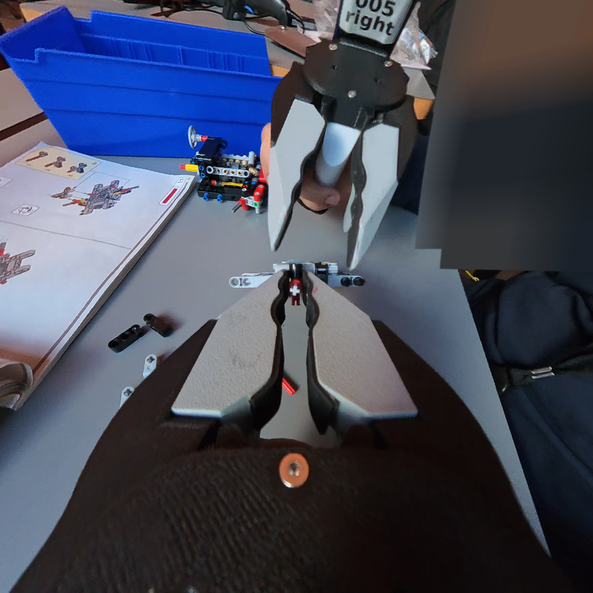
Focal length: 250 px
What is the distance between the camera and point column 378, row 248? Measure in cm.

The camera sees point column 378, row 248 at a depth of 29.1 cm.

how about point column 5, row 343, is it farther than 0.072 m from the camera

Yes.

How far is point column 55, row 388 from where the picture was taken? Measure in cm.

The depth of point column 55, row 388 is 16.3 cm.

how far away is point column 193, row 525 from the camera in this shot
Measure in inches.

The distance between the lens and point column 193, row 525 is 1.7 in.

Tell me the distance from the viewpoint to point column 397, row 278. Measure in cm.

Along the camera's viewing axis, point column 397, row 278 is 26.6 cm out.

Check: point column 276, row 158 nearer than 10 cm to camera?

No.

